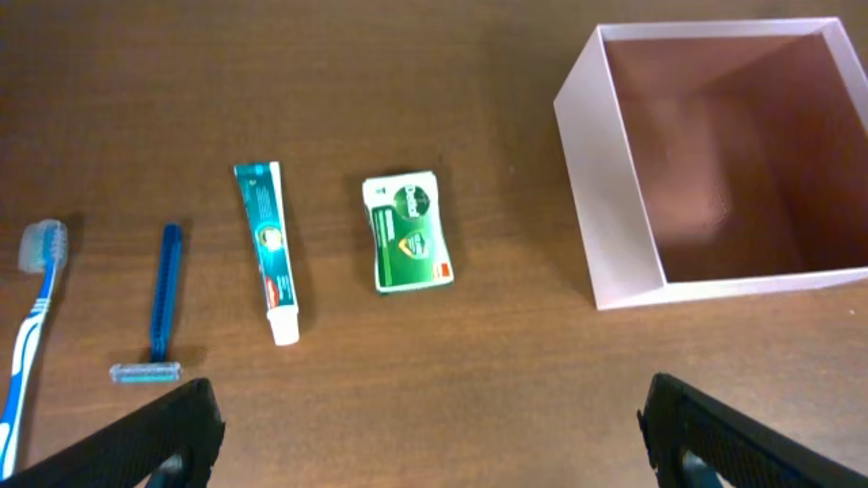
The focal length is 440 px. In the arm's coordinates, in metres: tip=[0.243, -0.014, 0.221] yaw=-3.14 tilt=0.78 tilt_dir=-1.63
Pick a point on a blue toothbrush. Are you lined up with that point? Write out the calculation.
Blue toothbrush: pixel (41, 255)
Where the gripper would land if lowered straight down: (412, 395)
Error right in the picture ≈ -0.268 m
Error up in the picture ≈ 0.091 m
Picture right, in the arm's axes = (cos(yaw), sin(yaw)) = (cos(-3.14), sin(-3.14)) = (-1.000, -0.002)
Picture up, in the arm's axes = (-sin(yaw), cos(yaw)) = (0.002, -1.000)
Move = error right × picture right + error up × picture up = -0.268 × (-1.000, -0.002) + 0.091 × (0.002, -1.000) = (0.268, -0.090) m
Target = tip + move = (0.243, -0.014) + (0.268, -0.090) = (0.511, -0.104) m
Length of the move = √(0.268² + (-0.090)²) = 0.283 m
Lined up (within 0.02 m)? 0.283 ≥ 0.02, so no
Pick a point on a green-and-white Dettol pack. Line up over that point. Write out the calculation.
Green-and-white Dettol pack: pixel (402, 197)
Where the gripper would land if lowered straight down: (412, 395)
Error right in the picture ≈ -0.012 m
Error up in the picture ≈ 0.140 m
Picture right, in the arm's axes = (cos(yaw), sin(yaw)) = (cos(-3.14), sin(-3.14)) = (-1.000, -0.002)
Picture up, in the arm's axes = (-sin(yaw), cos(yaw)) = (0.002, -1.000)
Move = error right × picture right + error up × picture up = -0.012 × (-1.000, -0.002) + 0.140 × (0.002, -1.000) = (0.012, -0.140) m
Target = tip + move = (0.243, -0.014) + (0.012, -0.140) = (0.255, -0.154) m
Length of the move = √(0.012² + (-0.140)²) = 0.141 m
Lined up before the move (within 0.02 m)? 0.141 ≥ 0.02, so no
